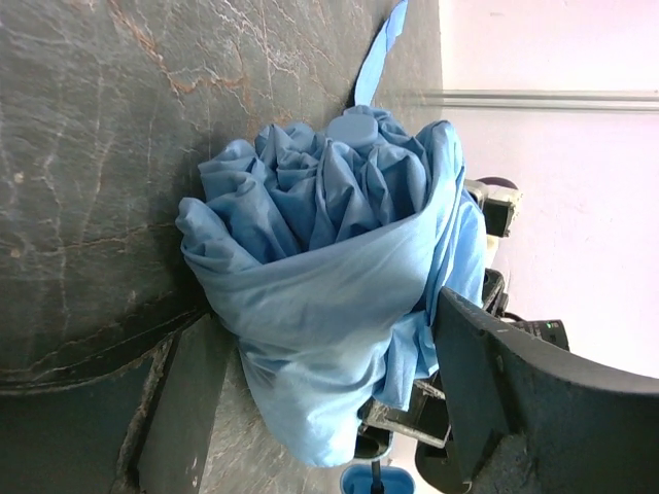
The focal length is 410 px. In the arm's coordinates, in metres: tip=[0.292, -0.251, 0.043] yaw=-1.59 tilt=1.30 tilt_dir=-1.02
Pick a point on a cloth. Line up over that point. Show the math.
Cloth: at (323, 246)
Where the gripper would land: (330, 301)
Offset right in the image ≈ -0.030 m
Offset up in the image ≈ 0.031 m
Image right, in the arm's axes = (cos(yaw), sin(yaw)) = (cos(-1.59), sin(-1.59)) = (-0.019, -1.000)
Image up, in the arm's axes = (-sin(yaw), cos(yaw)) = (1.000, -0.019)
Move = offset right * image right + offset up * image up = -0.030 * (-0.019, -1.000) + 0.031 * (1.000, -0.019) = (0.032, 0.029) m
Goal = tip + move = (0.292, -0.251) + (0.032, 0.029) = (0.324, -0.222) m
Distance to move = sqrt(0.032^2 + 0.029^2) = 0.043 m
Lined up already (within 0.02 m)? 0.043 >= 0.02, so no
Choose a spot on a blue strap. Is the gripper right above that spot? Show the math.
Blue strap: at (369, 76)
Where the gripper would land: (330, 301)
Offset right in the image ≈ 0.175 m
Offset up in the image ≈ 0.092 m
Image right, in the arm's axes = (cos(yaw), sin(yaw)) = (cos(-1.59), sin(-1.59)) = (-0.019, -1.000)
Image up, in the arm's axes = (-sin(yaw), cos(yaw)) = (1.000, -0.019)
Move = offset right * image right + offset up * image up = 0.175 * (-0.019, -1.000) + 0.092 * (1.000, -0.019) = (0.089, -0.177) m
Goal = tip + move = (0.292, -0.251) + (0.089, -0.177) = (0.381, -0.428) m
Distance to move = sqrt(0.089^2 + (-0.177)^2) = 0.198 m
Lined up (within 0.02 m)? 0.198 >= 0.02, so no
